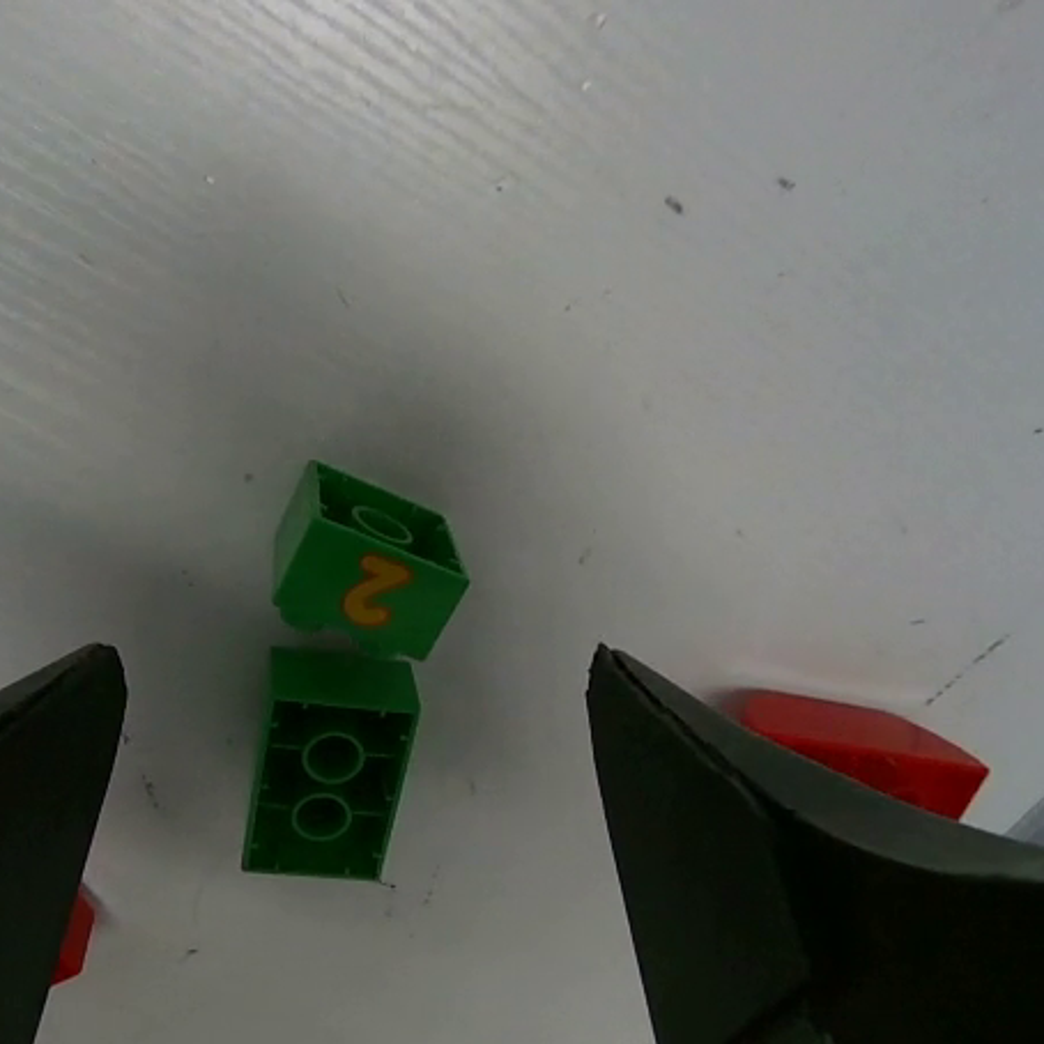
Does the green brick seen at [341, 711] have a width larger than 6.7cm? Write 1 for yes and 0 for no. 0
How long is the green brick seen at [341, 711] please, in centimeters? 5.1cm
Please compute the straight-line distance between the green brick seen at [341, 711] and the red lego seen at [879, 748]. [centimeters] 12.5cm
